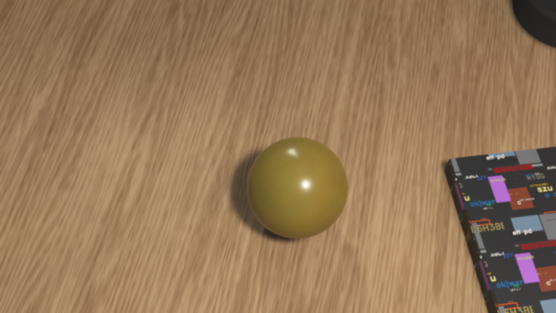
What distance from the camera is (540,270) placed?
51.8 cm

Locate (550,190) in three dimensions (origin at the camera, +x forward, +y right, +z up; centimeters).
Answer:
(55.2, 19.4, -2.4)

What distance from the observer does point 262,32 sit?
0.646m

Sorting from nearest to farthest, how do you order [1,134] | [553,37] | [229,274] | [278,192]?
[278,192] < [229,274] < [1,134] < [553,37]

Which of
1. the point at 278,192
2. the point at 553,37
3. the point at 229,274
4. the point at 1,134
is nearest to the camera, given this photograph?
the point at 278,192

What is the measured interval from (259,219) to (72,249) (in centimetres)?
13.2

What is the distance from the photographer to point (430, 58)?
2.091 feet

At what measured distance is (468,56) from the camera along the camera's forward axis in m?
0.640

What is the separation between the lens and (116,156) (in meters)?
0.575

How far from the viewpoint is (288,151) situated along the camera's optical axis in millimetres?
503

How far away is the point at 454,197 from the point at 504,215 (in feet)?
0.127

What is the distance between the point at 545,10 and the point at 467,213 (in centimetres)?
19.7

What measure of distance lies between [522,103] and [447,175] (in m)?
0.099

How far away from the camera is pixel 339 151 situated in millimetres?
585

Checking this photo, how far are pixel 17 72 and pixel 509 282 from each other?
402 millimetres

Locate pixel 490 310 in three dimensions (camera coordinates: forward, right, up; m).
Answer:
(0.515, 0.141, -0.102)

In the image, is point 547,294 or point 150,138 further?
point 150,138

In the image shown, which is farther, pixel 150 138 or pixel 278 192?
pixel 150 138

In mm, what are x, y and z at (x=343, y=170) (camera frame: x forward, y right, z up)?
(516, 43, -9)

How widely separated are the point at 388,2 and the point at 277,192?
253 millimetres

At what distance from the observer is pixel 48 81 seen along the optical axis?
61.0cm

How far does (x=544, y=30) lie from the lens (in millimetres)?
636
